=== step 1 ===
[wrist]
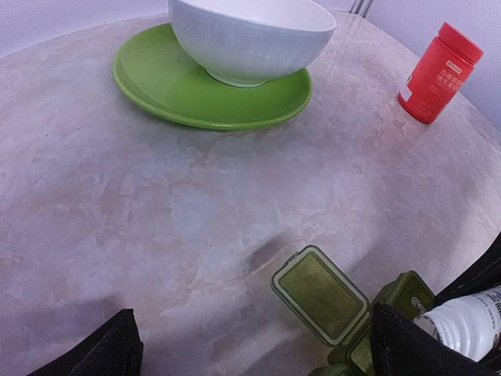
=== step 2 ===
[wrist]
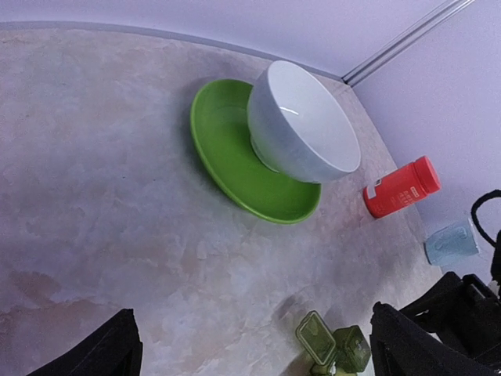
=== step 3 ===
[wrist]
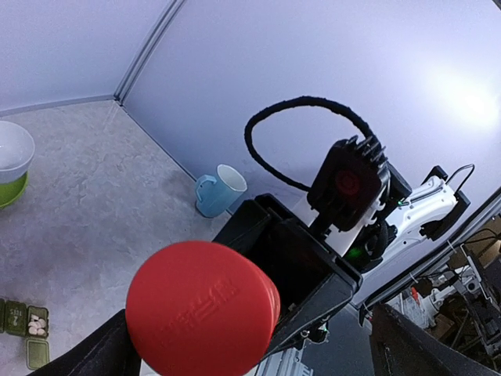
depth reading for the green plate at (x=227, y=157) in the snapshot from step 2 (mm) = 225
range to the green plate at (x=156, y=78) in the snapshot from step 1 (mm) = 180
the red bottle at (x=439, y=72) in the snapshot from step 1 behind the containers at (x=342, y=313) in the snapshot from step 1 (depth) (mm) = 108
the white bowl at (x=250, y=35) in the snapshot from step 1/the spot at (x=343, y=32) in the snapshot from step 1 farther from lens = spot at (x=343, y=32) in the snapshot from step 1
